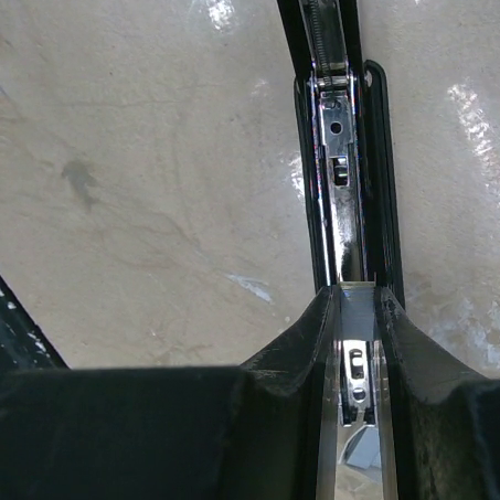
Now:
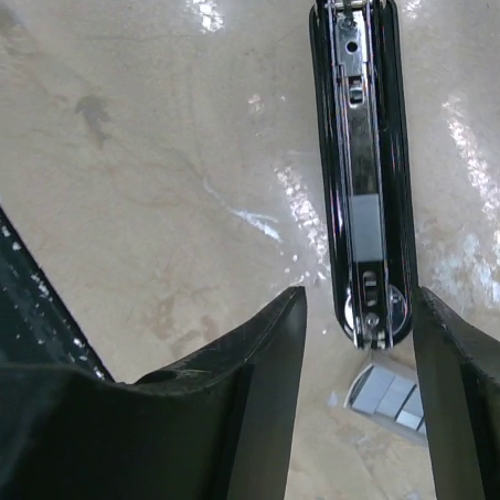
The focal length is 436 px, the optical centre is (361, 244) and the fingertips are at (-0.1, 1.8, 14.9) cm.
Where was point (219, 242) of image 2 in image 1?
[211, 303]
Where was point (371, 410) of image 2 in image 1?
[366, 465]
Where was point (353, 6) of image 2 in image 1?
[336, 85]
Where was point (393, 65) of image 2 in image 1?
[381, 137]
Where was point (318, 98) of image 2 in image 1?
[304, 173]
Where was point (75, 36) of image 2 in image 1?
[57, 102]
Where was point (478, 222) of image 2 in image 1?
[472, 286]
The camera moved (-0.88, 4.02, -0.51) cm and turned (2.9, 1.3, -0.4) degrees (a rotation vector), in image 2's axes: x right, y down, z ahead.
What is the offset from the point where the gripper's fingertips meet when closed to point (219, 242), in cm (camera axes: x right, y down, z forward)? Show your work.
Same point in image 1: (211, 303)
Lens distortion: small
Corrected for the turn = (211, 303) rotated by (-2.9, -1.3, 0.4) degrees = (198, 325)
Disparity in y = 325 - 242 = 83 px
Pixels from centre = 325 - 244 = 81 px
Depth = (focal length × move down - pixels from centre × move ahead) / disparity = (436 × 4.02 - 81 × (-0.51)) / 83 = (1752.72 - (-41.31)) / 83 = 1794.03 / 83 = 21.6 cm
Right of the camera = (x - centre x) × depth / focal length = (219 - 361) × 21.6 / 436 = -7.0 cm
Down from the camera = (y - centre y) × depth / focal length = (242 - 244) × 21.6 / 436 = -0.1 cm
From the fingertips = (right, down, depth) - fingertips = (-7.0, -0.1, 21.6) - (-0.1, 1.8, 14.9) = (-6.9, -1.9, 6.7) cm
Is that point where the fingertips would close? no
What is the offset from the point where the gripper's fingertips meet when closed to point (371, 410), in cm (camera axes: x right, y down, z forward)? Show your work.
Same point in image 1: (366, 465)
Lens distortion: small
Corrected for the turn = (366, 465) rotated by (-2.9, -1.3, 0.4) degrees = (354, 493)
Disparity in y = 493 - 410 = 83 px
Pixels from centre = 493 - 244 = 249 px
Depth = (focal length × move down - pixels from centre × move ahead) / disparity = (436 × 4.02 - 249 × (-0.51)) / 83 = (1752.72 - (-126.99)) / 83 = 1879.71 / 83 = 22.6 cm
Right of the camera = (x - centre x) × depth / focal length = (371 - 361) × 22.6 / 436 = 0.5 cm
Down from the camera = (y - centre y) × depth / focal length = (410 - 244) × 22.6 / 436 = 8.6 cm
From the fingertips = (right, down, depth) - fingertips = (0.5, 8.6, 22.6) - (-0.1, 1.8, 14.9) = (0.6, 6.8, 7.7) cm
Is that point where the fingertips would close? no
